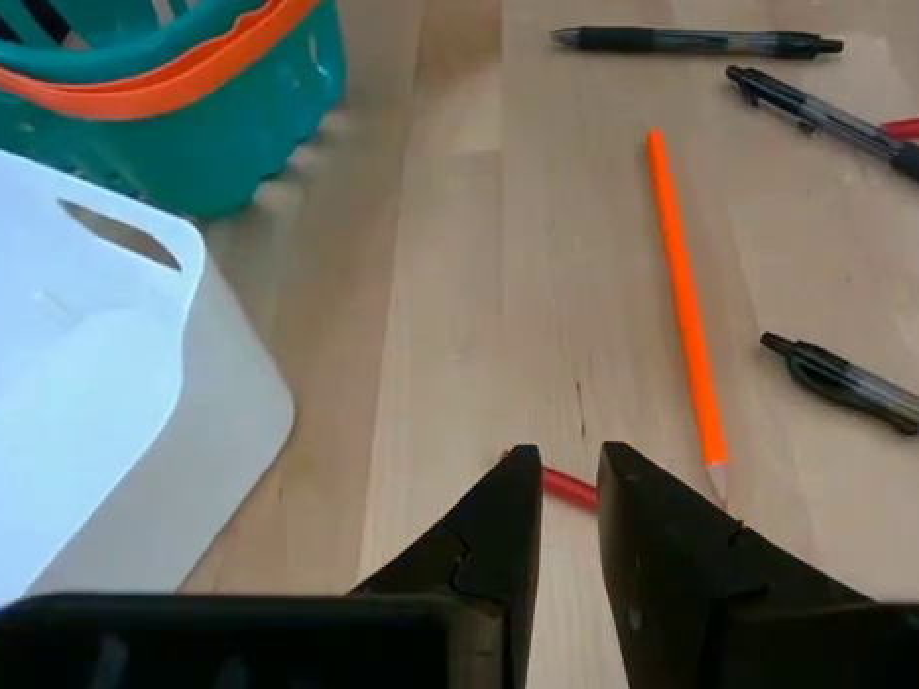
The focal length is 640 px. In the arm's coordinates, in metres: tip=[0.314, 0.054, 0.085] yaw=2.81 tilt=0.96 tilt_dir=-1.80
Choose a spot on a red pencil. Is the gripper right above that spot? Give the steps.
Red pencil: pixel (565, 489)
Where the gripper would land: (594, 609)
Error right in the picture ≈ -0.006 m
Error up in the picture ≈ 0.036 m
Picture right, in the arm's axes = (cos(yaw), sin(yaw)) = (cos(2.81), sin(2.81)) = (-0.946, 0.326)
Picture up, in the arm's axes = (-sin(yaw), cos(yaw)) = (-0.326, -0.946)
Move = error right × picture right + error up × picture up = -0.006 × (-0.946, 0.326) + 0.036 × (-0.326, -0.946) = (-0.006, -0.036) m
Target = tip + move = (0.314, 0.054) + (-0.006, -0.036) = (0.308, 0.018) m
Distance to move = √((-0.006)² + (-0.036)²) = 0.036 m
Lined up (within 0.02 m)? 0.036 ≥ 0.02, so no
